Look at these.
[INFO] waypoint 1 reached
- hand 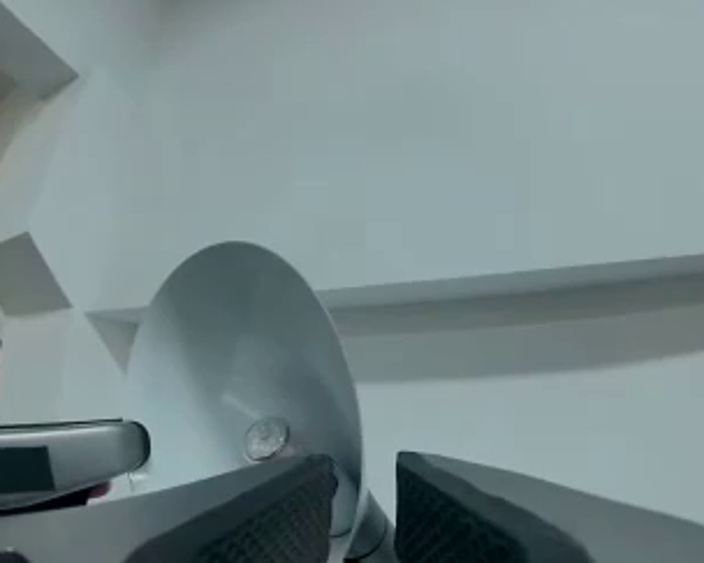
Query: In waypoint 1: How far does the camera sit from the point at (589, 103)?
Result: about 55 cm
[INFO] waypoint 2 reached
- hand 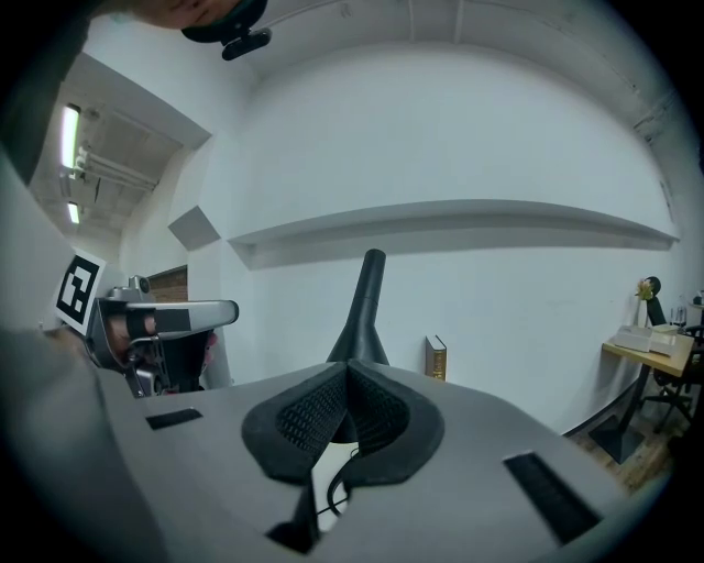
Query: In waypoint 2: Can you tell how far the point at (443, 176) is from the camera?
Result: about 51 cm
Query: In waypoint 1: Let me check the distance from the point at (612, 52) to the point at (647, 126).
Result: about 22 cm
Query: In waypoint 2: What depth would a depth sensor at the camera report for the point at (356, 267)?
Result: about 73 cm
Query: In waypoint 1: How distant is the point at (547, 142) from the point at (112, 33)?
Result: about 130 cm
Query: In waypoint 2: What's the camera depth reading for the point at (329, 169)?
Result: about 61 cm
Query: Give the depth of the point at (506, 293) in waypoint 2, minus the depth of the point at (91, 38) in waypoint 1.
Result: -24 cm
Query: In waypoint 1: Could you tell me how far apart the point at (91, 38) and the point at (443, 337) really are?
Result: about 131 cm
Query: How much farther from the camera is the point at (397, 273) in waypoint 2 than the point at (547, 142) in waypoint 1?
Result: 14 cm
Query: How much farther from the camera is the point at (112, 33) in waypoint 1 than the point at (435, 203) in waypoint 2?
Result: 34 cm
